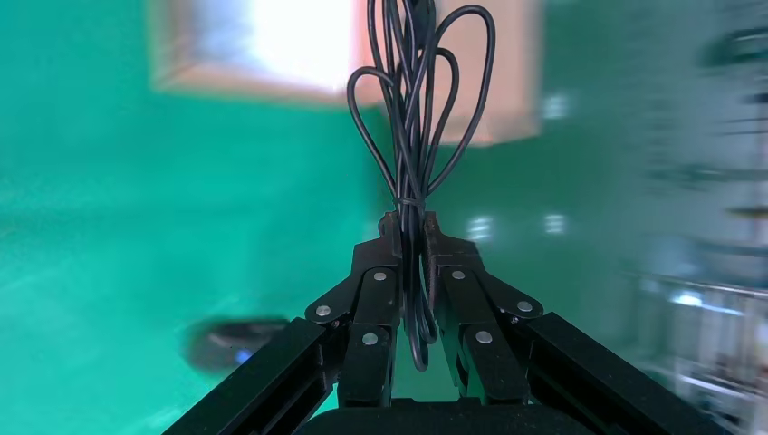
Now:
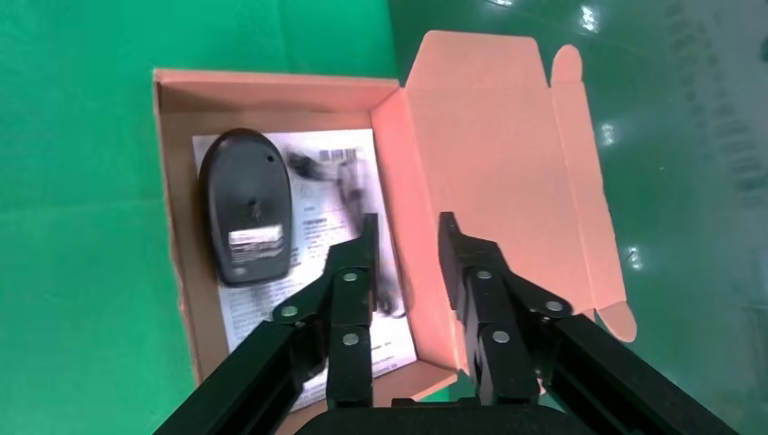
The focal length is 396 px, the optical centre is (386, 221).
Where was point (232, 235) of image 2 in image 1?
out of view
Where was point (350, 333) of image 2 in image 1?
on the gripper
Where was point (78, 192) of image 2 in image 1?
out of view
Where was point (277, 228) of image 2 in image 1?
out of view
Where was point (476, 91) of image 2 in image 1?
out of view
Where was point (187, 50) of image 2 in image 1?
out of view
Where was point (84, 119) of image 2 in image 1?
out of view
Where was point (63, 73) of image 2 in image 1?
out of view
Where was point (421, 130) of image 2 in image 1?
out of view
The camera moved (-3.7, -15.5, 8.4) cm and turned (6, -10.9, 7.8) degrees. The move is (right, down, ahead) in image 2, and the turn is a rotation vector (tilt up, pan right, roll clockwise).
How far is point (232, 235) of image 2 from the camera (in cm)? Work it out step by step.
Same point in image 1: out of view, so can't triangulate
Depth ≈ 26.1 cm
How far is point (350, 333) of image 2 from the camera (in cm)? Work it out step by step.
Same point in image 1: it moves with the camera, so can't triangulate
Depth ≈ 8.8 cm
